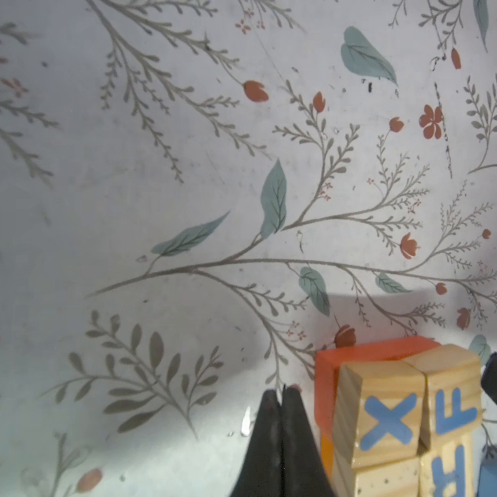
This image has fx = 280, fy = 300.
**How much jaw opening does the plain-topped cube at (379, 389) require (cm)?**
3.2 cm

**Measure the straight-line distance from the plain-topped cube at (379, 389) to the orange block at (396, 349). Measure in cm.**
3.1 cm

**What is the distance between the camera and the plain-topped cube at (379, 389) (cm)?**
9.8 cm

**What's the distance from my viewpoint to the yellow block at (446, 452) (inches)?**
4.4 in

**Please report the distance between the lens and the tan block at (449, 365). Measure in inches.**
4.4 in

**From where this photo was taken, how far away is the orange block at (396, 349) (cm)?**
12.4 cm

